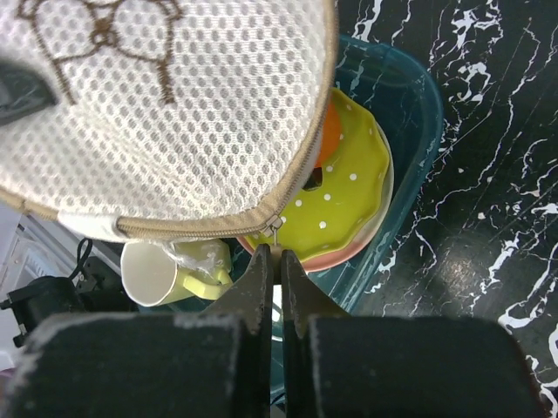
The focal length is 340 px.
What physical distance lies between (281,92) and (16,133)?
10.3 cm

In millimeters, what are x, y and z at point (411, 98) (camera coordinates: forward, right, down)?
(363, 138, -122)

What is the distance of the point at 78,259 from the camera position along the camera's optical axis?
54.2 cm

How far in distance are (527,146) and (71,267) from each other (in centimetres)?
65.2

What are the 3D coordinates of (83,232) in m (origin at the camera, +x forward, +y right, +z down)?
(0.137, -0.080, 0.008)

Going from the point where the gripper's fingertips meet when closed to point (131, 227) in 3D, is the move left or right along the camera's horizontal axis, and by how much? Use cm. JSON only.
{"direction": "left", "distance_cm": 5.7}

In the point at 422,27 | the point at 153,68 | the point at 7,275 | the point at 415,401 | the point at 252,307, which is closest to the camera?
the point at 415,401

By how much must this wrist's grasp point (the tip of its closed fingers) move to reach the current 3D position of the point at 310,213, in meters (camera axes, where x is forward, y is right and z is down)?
(0.228, 0.033, -0.018)

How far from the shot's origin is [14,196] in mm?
131

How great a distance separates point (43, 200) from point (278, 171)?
92 mm

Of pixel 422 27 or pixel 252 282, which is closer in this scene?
pixel 252 282

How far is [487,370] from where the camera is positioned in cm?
3.1

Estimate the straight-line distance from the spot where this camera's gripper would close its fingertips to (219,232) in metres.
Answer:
0.031

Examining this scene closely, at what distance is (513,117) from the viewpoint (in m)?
0.323

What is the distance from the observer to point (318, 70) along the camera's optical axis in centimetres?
12.6

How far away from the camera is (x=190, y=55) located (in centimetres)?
12.6

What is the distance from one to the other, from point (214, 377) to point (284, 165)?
10.4cm

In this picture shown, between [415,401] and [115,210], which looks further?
[115,210]

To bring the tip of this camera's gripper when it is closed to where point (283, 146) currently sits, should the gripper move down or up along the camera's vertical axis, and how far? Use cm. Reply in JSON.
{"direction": "up", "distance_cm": 4.4}

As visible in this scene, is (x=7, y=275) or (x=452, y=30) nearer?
(x=452, y=30)

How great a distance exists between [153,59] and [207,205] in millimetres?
57

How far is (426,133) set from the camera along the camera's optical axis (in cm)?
27.7

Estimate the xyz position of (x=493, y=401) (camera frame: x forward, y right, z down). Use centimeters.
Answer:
(2.9, 1.8, 1.6)

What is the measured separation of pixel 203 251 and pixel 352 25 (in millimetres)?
312

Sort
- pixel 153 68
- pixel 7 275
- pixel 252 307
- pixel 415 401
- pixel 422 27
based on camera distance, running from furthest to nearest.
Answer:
pixel 7 275
pixel 422 27
pixel 153 68
pixel 252 307
pixel 415 401

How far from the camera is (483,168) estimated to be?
331 millimetres

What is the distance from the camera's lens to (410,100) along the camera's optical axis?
14.32 inches
